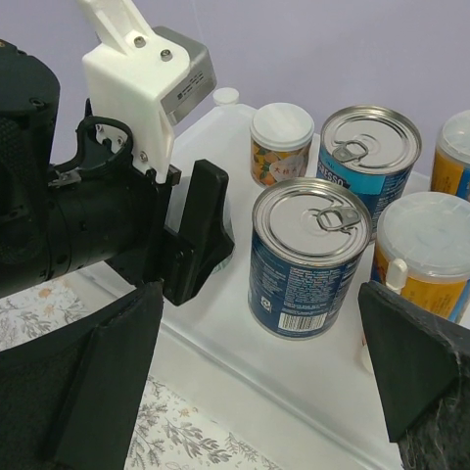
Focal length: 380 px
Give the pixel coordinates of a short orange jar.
(x=281, y=146)

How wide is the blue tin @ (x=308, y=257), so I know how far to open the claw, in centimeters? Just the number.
7.8

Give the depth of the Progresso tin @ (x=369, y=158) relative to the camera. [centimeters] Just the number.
31.9

